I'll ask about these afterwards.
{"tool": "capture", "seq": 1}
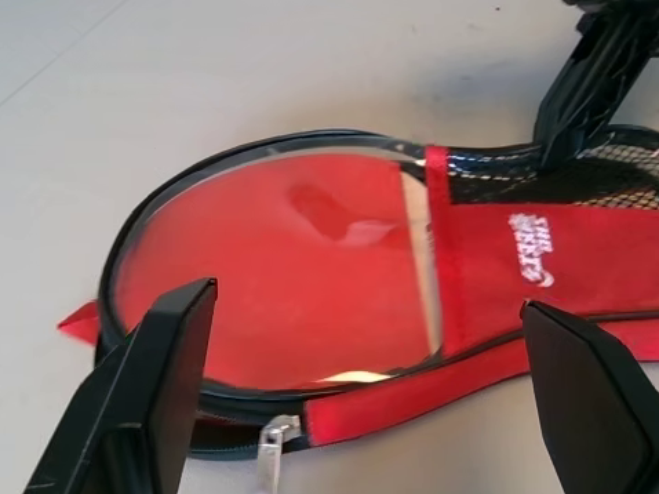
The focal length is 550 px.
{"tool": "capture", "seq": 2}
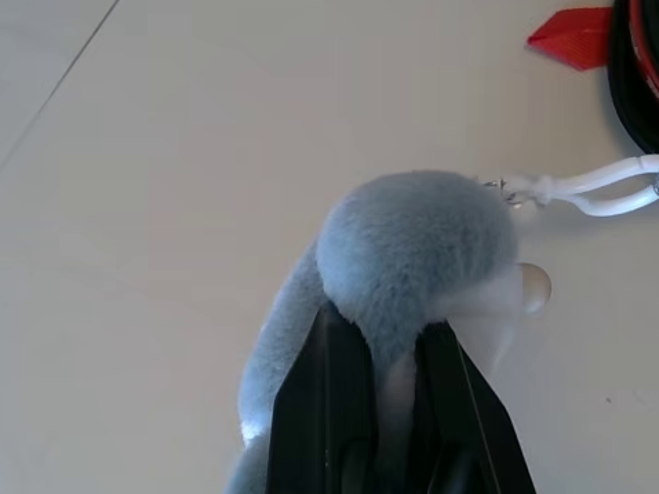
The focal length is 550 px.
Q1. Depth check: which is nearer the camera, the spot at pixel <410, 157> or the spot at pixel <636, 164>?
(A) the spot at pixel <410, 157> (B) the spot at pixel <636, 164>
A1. B

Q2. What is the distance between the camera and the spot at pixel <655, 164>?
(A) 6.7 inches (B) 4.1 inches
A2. A

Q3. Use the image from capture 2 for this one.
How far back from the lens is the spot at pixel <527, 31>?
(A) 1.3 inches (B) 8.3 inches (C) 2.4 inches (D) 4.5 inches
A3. B

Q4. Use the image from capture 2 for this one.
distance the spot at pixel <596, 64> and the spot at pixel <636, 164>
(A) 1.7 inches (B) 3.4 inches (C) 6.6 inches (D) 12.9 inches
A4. A

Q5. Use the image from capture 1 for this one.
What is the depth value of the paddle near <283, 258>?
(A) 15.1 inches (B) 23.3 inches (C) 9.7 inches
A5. C

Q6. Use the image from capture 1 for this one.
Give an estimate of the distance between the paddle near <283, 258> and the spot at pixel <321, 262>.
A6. 0.7 inches

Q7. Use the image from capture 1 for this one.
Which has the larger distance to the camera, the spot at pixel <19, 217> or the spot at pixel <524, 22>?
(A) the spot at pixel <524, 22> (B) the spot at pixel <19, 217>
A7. A

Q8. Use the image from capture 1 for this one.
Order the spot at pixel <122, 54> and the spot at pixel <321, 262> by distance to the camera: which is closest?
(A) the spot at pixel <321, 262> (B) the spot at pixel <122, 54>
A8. A

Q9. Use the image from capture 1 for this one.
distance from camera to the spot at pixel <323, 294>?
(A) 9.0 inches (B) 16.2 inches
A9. A

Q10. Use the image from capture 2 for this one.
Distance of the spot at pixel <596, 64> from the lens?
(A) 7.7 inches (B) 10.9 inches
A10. A

